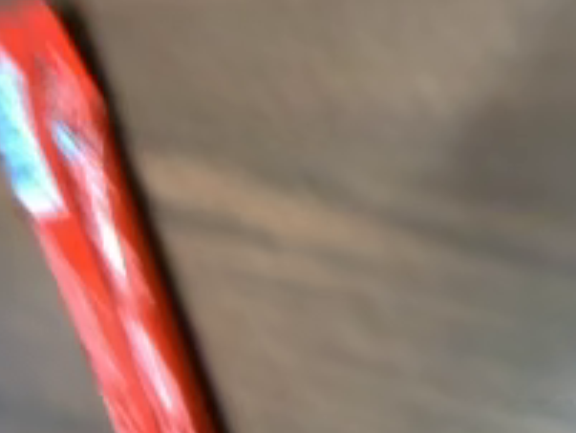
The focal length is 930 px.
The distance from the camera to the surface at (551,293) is 16.2 centimeters.
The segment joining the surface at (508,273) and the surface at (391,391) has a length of 4.0 centimeters.
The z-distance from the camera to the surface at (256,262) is 20.1 centimeters.
